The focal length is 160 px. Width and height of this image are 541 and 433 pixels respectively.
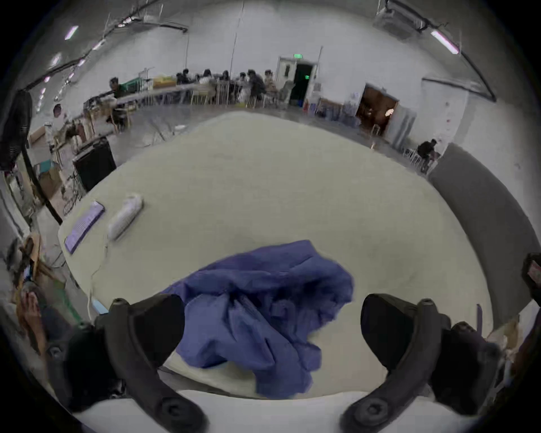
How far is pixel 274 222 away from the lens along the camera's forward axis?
344mm

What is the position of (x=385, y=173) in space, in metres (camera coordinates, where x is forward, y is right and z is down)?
(0.724, 0.639, -0.240)

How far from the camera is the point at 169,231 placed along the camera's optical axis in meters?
0.280

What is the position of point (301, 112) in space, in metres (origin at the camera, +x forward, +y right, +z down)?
(4.728, 1.076, -3.630)

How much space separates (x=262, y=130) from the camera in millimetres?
774

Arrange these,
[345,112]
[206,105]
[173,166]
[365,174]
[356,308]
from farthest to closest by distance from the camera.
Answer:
[345,112] → [206,105] → [365,174] → [173,166] → [356,308]

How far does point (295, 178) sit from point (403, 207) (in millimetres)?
483

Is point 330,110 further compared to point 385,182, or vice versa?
point 330,110

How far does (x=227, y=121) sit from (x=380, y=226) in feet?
3.094

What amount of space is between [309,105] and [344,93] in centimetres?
160.2

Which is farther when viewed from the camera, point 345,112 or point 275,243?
point 345,112

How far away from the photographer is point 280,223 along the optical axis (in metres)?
0.347

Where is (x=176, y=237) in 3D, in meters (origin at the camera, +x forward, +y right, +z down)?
(0.276, -0.182, 0.040)

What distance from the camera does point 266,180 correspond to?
448 mm

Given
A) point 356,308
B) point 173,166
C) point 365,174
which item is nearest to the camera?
point 356,308

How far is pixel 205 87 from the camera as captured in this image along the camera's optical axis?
3.529m

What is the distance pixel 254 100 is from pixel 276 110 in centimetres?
73.1

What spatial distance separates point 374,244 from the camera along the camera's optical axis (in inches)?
13.69

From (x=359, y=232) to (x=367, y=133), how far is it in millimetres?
6700

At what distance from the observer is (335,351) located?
18.0 cm

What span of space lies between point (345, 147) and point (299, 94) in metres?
6.816

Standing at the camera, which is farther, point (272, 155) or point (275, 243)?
point (272, 155)

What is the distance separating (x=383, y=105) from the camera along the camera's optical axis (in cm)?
478.5
